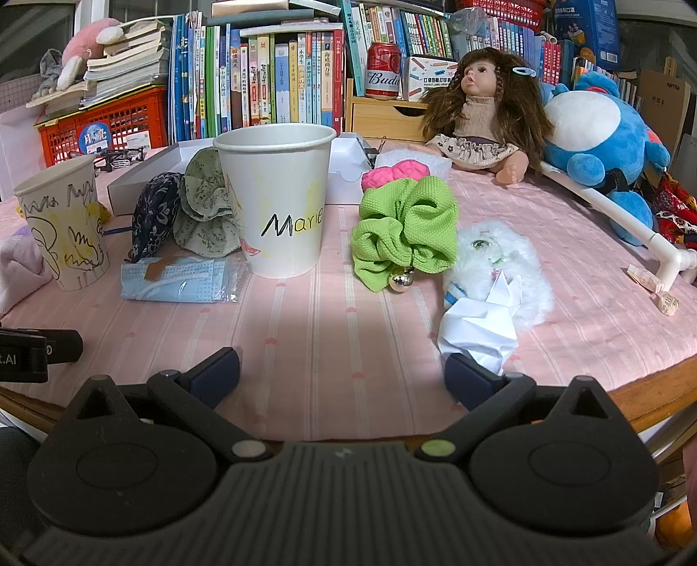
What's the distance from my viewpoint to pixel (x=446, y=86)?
About 0.505 meters.

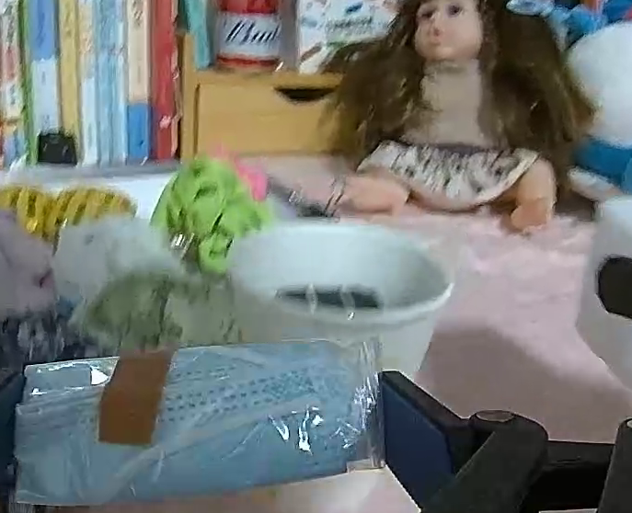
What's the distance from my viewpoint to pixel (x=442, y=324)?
About 0.395 meters.

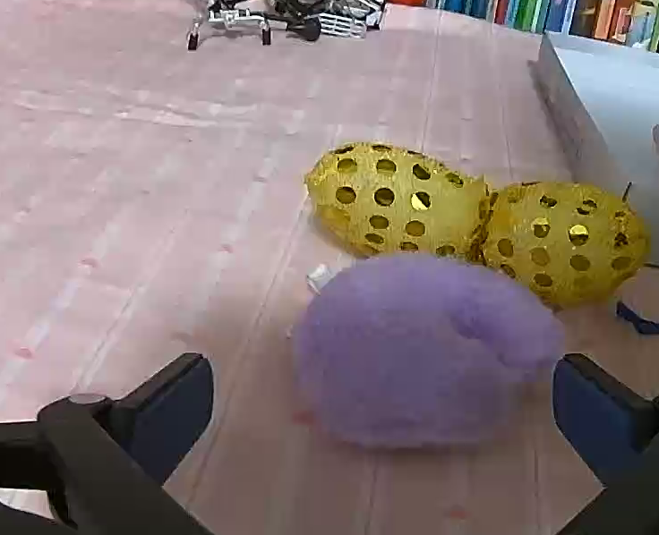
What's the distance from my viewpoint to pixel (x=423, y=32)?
About 0.499 meters.

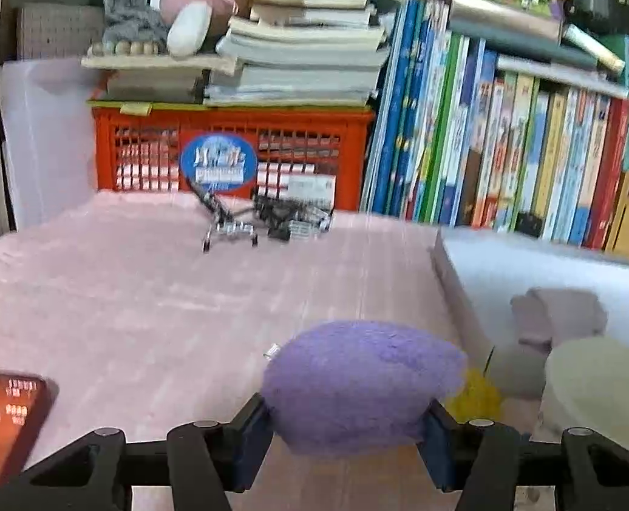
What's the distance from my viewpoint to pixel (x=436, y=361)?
About 0.146 meters.

